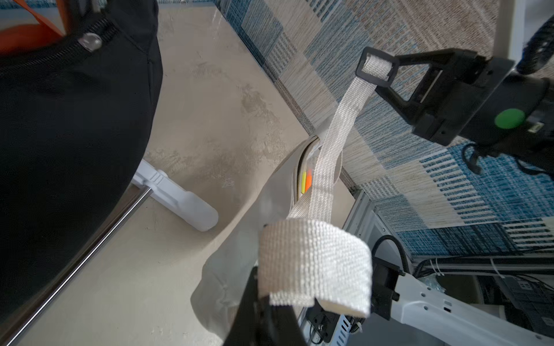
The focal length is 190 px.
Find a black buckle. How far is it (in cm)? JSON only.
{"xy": [370, 51], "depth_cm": 20.6}
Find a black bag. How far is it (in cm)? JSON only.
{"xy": [79, 89], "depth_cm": 14.7}
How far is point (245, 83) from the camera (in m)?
0.546
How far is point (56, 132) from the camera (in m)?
0.150
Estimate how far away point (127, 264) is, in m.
0.291
